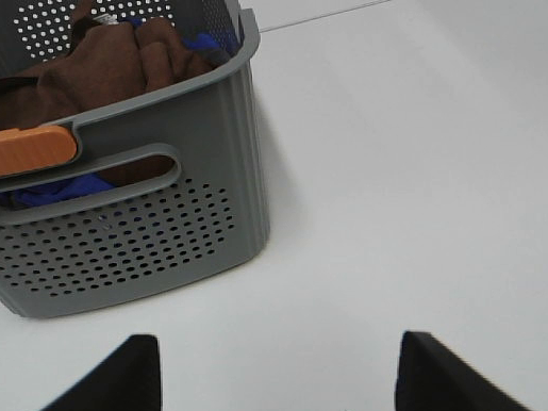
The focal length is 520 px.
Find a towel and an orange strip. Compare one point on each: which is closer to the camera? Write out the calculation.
Towel: pixel (98, 63), depth ~ 42.1 cm
Orange strip: pixel (1, 155), depth ~ 28.7 cm
Comparison: 28.7 < 42.1
Closer to the camera: orange strip
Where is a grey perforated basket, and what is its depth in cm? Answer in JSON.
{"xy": [151, 228], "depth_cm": 37.4}
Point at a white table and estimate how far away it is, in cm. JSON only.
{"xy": [439, 181], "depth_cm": 49.5}
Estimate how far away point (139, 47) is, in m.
0.458
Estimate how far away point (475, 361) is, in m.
0.377
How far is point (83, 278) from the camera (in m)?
0.397
